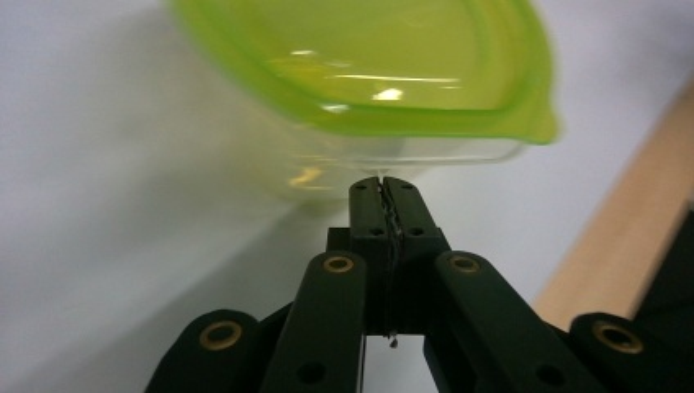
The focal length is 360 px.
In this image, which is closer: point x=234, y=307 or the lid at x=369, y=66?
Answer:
point x=234, y=307
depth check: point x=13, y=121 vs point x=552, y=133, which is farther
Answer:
point x=552, y=133
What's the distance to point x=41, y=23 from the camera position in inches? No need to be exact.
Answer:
5
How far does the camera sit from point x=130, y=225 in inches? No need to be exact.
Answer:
4
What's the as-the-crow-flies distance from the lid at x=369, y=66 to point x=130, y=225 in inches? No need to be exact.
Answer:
5
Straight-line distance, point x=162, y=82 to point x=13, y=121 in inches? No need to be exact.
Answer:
2
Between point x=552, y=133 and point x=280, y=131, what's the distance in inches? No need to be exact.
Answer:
6
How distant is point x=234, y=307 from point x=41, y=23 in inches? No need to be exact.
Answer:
5
